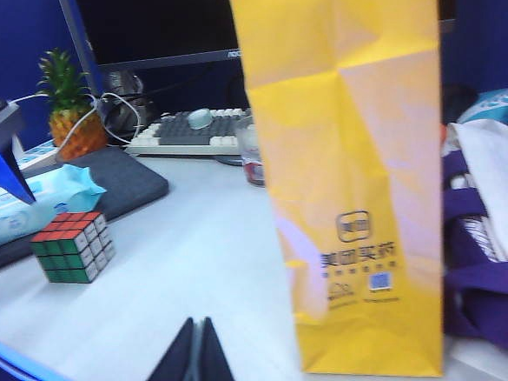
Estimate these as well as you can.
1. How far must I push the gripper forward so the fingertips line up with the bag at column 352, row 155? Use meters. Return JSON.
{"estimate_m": 0.129}
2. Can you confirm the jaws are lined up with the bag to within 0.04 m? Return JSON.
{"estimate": false}
